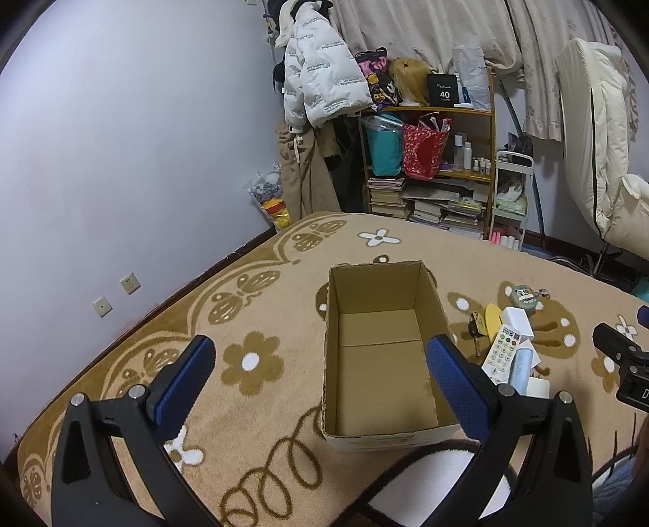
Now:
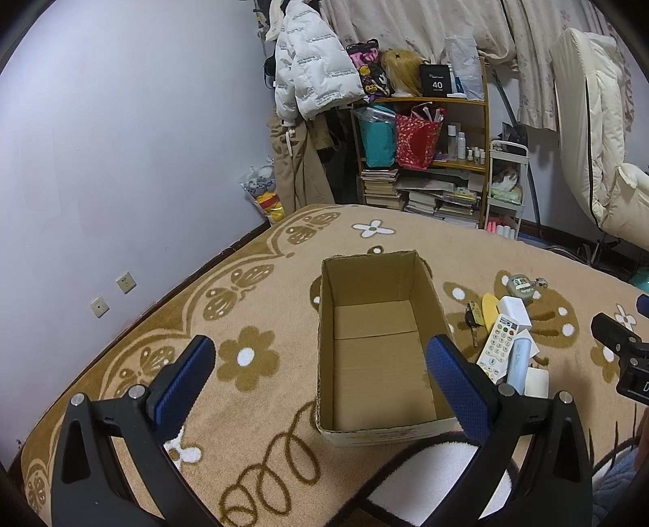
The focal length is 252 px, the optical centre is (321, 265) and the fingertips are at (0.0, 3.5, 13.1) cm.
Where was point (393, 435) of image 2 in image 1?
[394, 441]
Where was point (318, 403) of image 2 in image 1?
[323, 409]
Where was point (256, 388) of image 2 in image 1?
[259, 393]
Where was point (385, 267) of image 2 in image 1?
[390, 276]
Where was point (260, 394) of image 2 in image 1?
[262, 399]
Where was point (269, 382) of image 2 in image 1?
[272, 387]
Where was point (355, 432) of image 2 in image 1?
[358, 438]
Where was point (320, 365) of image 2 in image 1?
[325, 371]
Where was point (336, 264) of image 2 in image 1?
[342, 272]
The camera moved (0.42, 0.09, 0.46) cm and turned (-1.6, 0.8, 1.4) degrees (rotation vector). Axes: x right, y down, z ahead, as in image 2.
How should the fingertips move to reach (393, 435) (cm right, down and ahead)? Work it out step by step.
Match in image 1: (394, 441)
Lens distortion: too large to triangulate
Depth ≈ 19.8 cm
Right of the camera ≈ 7.1 cm
Down from the camera ≈ 16.8 cm
From the fingertips = (right, down, depth) − fingertips = (7.1, 16.8, 19.8) − (0.0, 3.5, 13.1) = (7.1, 13.3, 6.7) cm
Would closing now pinch that exact spot? no
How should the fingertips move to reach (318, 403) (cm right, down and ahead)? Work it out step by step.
Match in image 1: (323, 409)
Lens distortion: too large to triangulate
Depth ≈ 20.8 cm
Right of the camera ≈ -0.3 cm
Down from the camera ≈ 12.9 cm
From the fingertips = (right, down, depth) − fingertips = (-0.3, 12.9, 20.8) − (0.0, 3.5, 13.1) = (-0.3, 9.4, 7.7) cm
Would closing now pinch that exact spot? no
